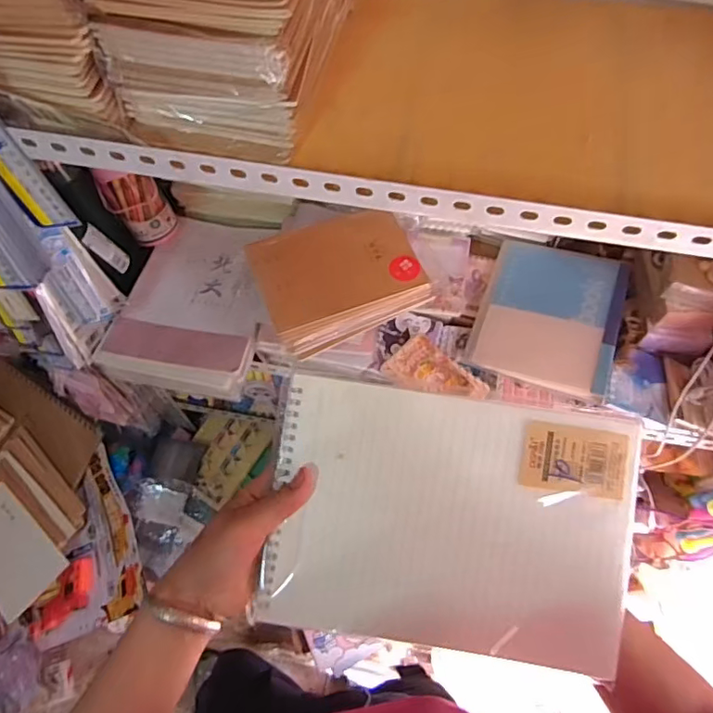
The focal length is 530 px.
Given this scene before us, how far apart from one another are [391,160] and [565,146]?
5.72 inches

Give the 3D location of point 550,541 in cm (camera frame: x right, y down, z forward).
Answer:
(13.5, 13.0, 37.2)

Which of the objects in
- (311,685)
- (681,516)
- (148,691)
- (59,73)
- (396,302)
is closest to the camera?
(148,691)

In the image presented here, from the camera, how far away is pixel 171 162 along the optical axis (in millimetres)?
421

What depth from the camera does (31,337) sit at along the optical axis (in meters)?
0.645

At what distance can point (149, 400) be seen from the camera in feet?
3.124

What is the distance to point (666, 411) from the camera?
70.3 centimetres

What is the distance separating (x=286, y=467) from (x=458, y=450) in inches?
4.83

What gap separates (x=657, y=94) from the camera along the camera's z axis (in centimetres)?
46.1

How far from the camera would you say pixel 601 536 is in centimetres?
37.3

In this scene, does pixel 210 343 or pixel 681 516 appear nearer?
pixel 210 343

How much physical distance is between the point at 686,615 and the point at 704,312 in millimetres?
740

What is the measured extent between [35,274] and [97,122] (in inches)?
6.80

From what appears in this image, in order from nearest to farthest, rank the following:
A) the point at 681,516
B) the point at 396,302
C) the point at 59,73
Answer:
the point at 59,73
the point at 396,302
the point at 681,516

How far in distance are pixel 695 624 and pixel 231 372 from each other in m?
1.091

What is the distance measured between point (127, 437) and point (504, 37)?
0.965 metres

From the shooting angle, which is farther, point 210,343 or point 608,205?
point 210,343

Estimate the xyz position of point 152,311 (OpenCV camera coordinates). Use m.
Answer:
(-0.274, -0.061, 0.711)

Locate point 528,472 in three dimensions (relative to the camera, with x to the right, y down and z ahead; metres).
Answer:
(0.121, 0.082, 0.375)

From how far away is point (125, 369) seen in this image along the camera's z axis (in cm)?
67.7

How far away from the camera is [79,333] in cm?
64.9

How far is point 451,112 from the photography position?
0.473 meters

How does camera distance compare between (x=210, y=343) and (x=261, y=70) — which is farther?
(x=210, y=343)
